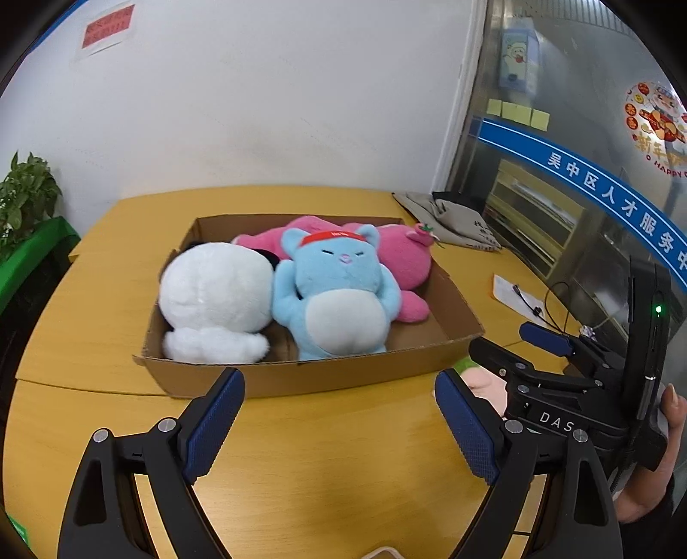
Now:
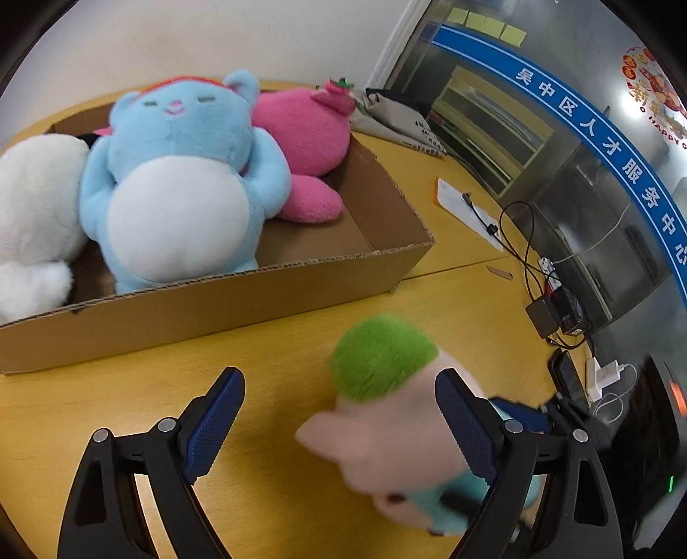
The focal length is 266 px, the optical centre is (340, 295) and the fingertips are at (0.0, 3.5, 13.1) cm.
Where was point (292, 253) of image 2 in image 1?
[400, 341]
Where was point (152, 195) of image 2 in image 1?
[339, 309]
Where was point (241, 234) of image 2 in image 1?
[381, 332]
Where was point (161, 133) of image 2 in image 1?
[339, 274]
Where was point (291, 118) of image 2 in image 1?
[395, 252]
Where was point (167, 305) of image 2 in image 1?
[342, 367]
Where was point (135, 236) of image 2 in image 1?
[328, 330]
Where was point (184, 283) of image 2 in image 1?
[352, 357]
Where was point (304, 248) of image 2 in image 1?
[407, 338]
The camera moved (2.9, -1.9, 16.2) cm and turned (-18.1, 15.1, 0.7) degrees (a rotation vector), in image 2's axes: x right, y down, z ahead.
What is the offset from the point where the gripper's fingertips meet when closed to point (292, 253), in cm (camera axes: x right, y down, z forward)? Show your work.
Match in image 1: (400, 341)
Lens distortion: too large to triangulate
Depth by eye ≈ 25.4 cm
Right of the camera = (x - centre x) · depth / focal length = (292 - 340) · 25.4 / 266 = -4.6 cm
Down from the camera = (y - centre y) · depth / focal length = (253 - 295) · 25.4 / 266 = -4.0 cm
From the fingertips = (right, down, depth) - fingertips = (-4.6, -4.0, 25.4) - (0.0, 3.5, 13.1) = (-4.6, -7.5, 12.3) cm
Would closing now pinch that exact spot? no
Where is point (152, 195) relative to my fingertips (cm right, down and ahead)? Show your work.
Match in image 1: (339, 309)
Lens distortion: too large to triangulate
Depth by eye ≈ 11.6 cm
Right of the camera ≈ -10.8 cm
Down from the camera ≈ -5.8 cm
From the fingertips = (right, down, depth) - fingertips = (-10.8, -5.8, 11.6) - (0.0, 3.5, 13.1) = (-10.8, -9.3, -1.5) cm
Would closing now pinch that exact spot? no
